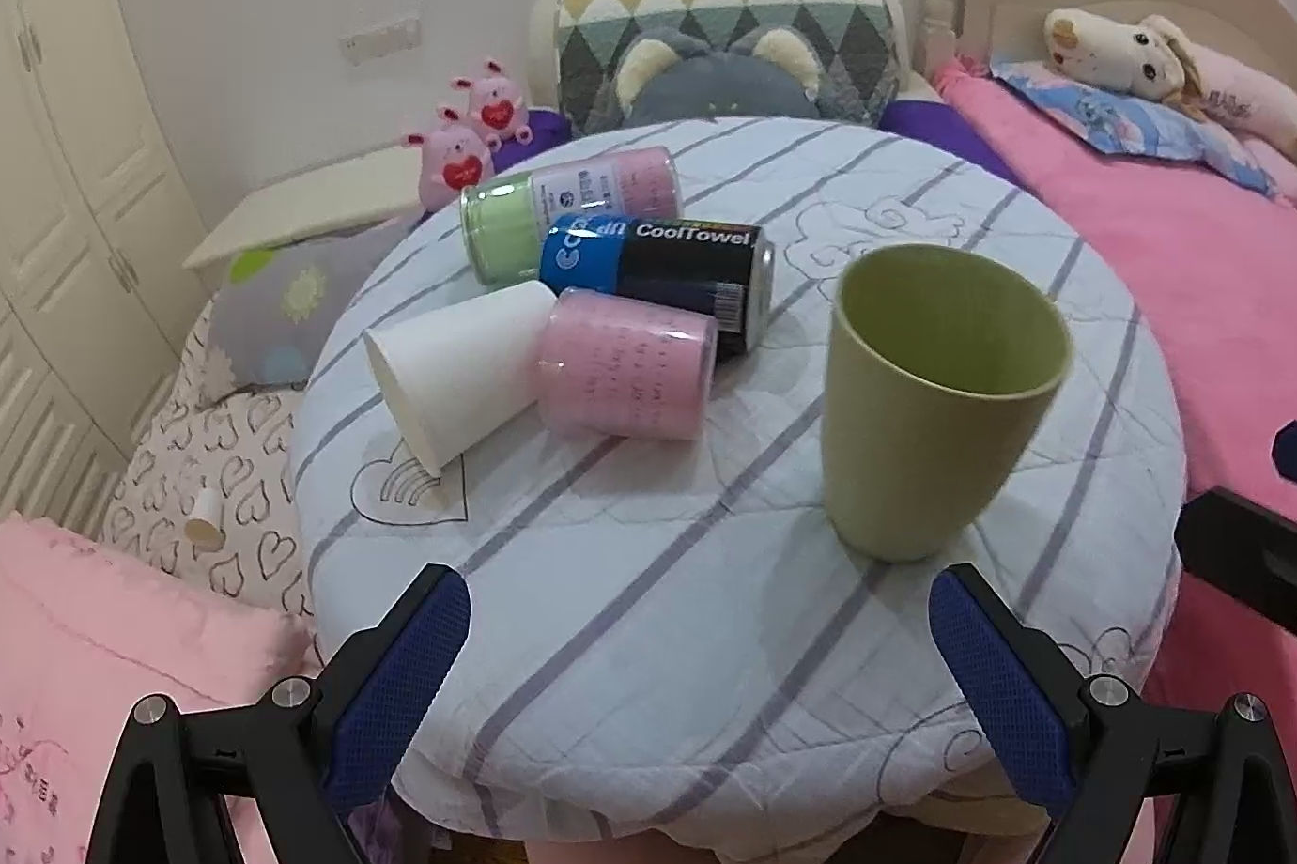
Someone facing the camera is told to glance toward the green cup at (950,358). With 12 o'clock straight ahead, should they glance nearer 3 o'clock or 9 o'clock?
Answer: 9 o'clock
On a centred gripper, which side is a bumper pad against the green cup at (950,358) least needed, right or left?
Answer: left
